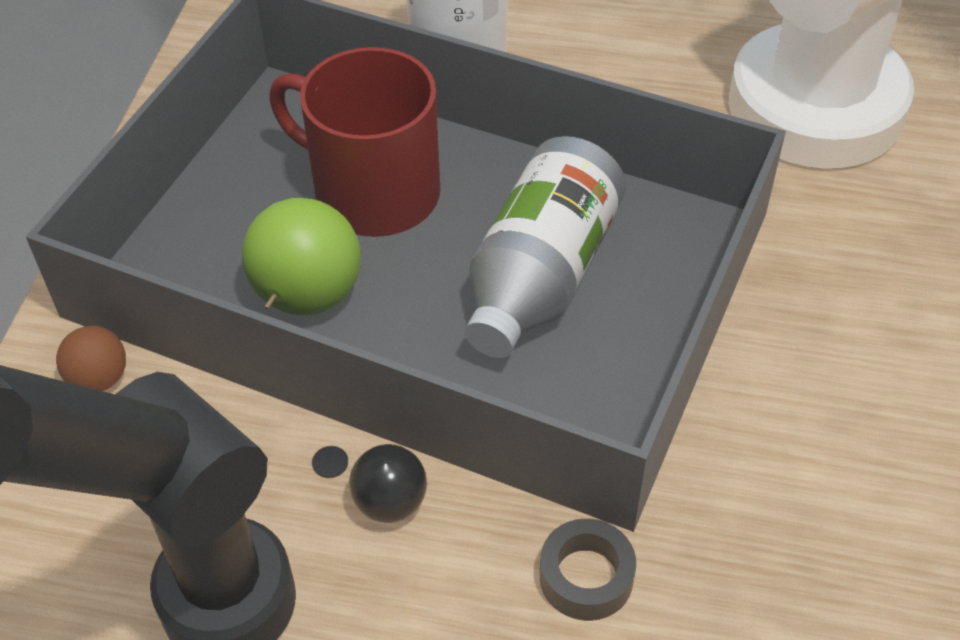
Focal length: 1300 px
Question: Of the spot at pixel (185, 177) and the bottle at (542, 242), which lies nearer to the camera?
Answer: bottle at (542, 242)

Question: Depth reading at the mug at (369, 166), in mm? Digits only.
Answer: 797

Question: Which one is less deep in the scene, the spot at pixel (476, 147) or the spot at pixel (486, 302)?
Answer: spot at pixel (486, 302)

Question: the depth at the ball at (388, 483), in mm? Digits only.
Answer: 688

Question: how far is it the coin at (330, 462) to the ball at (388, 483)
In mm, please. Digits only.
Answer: 65

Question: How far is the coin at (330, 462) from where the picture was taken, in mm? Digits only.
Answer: 741

